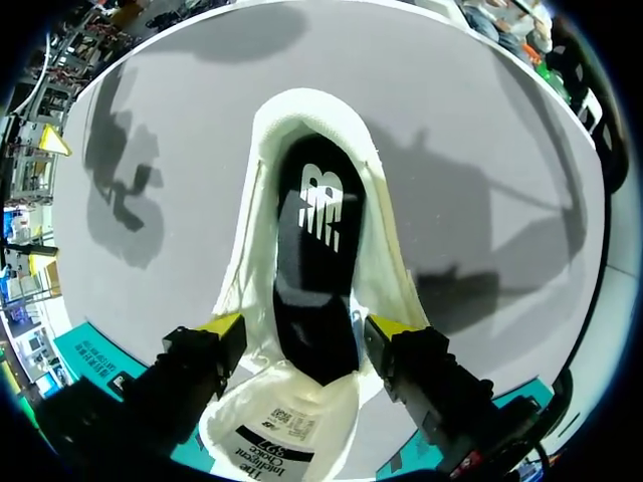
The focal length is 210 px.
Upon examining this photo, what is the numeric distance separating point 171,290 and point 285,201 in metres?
0.194

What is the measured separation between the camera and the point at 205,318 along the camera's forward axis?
0.217 metres

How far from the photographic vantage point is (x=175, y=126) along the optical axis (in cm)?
19.0

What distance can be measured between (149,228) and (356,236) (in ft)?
0.805

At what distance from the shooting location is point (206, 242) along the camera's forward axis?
8.02 inches

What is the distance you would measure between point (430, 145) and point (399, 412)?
0.350 metres

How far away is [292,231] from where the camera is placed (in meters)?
0.155

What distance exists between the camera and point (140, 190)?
8.07 inches

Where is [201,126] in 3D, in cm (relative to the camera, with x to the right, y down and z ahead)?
(-12.4, -12.6, 18.8)

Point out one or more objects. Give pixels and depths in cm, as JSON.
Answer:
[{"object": "white logo", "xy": [322, 186], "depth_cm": 14.5}]

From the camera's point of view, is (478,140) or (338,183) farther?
(478,140)

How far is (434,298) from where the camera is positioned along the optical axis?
19.0 cm

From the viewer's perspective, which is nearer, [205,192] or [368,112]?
[368,112]

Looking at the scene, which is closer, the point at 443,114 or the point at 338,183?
the point at 338,183

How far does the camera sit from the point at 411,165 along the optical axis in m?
0.176

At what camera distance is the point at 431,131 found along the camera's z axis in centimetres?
16.9

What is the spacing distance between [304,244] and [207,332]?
0.311 ft

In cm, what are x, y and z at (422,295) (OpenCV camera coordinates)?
(11.1, 5.8, 19.1)
